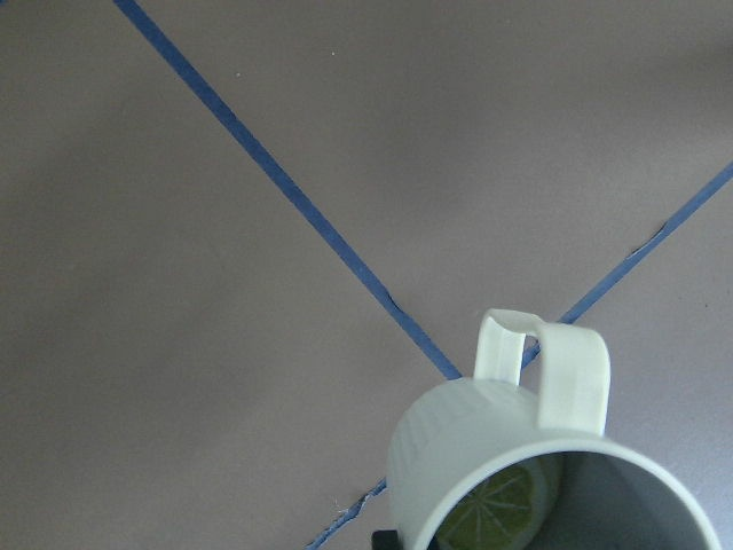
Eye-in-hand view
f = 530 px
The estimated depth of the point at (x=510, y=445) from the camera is 14 centimeters.
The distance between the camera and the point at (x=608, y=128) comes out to 38 centimeters.
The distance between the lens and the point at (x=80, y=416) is 35 centimeters.
